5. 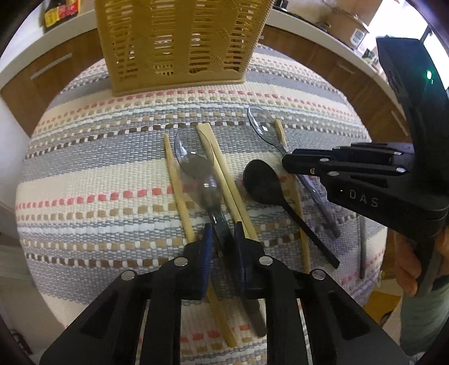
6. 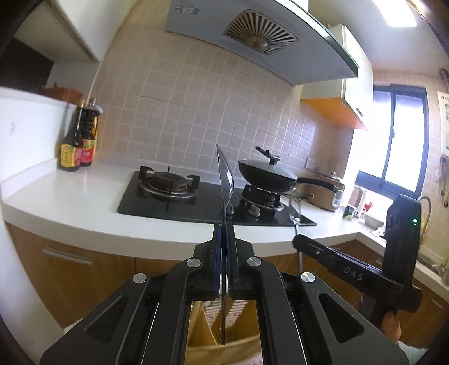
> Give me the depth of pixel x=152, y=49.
It's 62.1 cm away.
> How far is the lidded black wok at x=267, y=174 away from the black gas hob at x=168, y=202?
About 38.2 cm, straight-line.
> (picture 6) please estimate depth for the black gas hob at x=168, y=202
49.1 cm or so.
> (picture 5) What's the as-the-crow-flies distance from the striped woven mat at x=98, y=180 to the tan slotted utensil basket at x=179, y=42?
~16.2 cm
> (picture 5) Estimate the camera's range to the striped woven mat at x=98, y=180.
I'd estimate 12.9 cm.
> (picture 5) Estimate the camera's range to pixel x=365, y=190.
Its depth is about 6.8 cm.
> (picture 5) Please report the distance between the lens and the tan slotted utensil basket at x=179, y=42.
Close to 13.1 cm.
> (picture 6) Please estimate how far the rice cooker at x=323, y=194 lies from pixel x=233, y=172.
About 64.7 cm, straight-line.
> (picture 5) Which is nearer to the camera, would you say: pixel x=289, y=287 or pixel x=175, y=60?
Pixel x=289, y=287, by the look of it.
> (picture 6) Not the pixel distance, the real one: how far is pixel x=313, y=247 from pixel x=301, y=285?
About 13.2 cm, straight-line.
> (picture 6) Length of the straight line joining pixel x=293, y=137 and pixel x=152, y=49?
Looks like 104.5 cm.
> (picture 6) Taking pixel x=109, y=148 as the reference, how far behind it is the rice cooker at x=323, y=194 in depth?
About 35.4 cm further away.
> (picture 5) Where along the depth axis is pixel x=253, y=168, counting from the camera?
Around 14.4 cm.
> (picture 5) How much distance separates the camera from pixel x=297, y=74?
26.9 cm.
